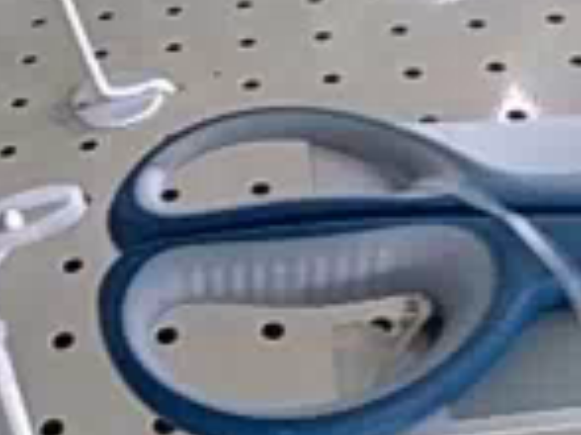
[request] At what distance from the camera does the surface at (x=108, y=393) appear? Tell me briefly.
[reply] Close to 0.220 meters.
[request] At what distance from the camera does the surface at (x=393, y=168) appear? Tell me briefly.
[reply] Close to 0.156 meters.
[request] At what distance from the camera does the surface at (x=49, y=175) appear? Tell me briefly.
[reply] Close to 0.285 meters.
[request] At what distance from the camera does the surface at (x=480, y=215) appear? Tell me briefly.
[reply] Close to 0.137 meters.
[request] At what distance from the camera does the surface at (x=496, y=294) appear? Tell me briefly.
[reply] Close to 0.129 meters.
